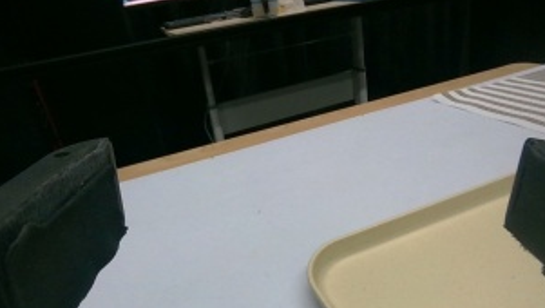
depth from camera for pixel (134, 154)
(A) 2.73 m
(B) 0.59 m
(C) 0.98 m
(D) 1.64 m
D
Measure pixel (310, 223) to pixel (133, 87), straight line.
(A) 1.43 m
(B) 0.42 m
(C) 0.78 m
A
Check: pixel (310, 223) nearer than 0.4 m to camera?
(A) Yes
(B) No
A
Judging by depth only, is pixel (133, 87) nearer to the viewer than pixel (234, 274)?
(A) Yes
(B) No
B
What is the depth value of pixel (306, 51)?
(A) 1.85 m
(B) 2.72 m
A
